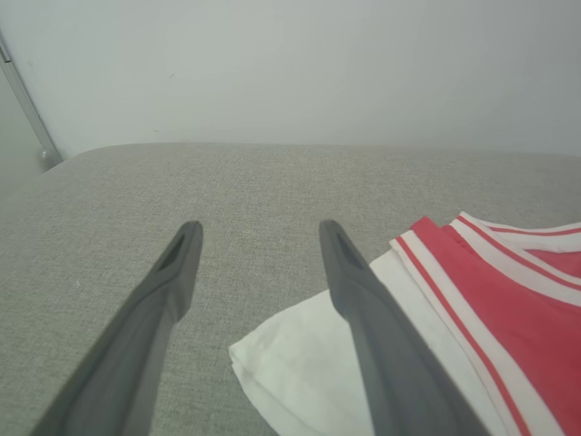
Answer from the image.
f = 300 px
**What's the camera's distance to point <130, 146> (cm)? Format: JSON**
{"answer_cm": 42.3}

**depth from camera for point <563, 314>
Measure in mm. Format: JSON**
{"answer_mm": 176}

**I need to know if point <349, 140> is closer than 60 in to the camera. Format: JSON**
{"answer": true}

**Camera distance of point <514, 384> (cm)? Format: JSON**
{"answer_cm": 14.9}

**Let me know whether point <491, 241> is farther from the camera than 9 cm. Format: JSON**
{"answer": true}

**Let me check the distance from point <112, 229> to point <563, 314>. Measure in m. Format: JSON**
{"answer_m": 0.323}

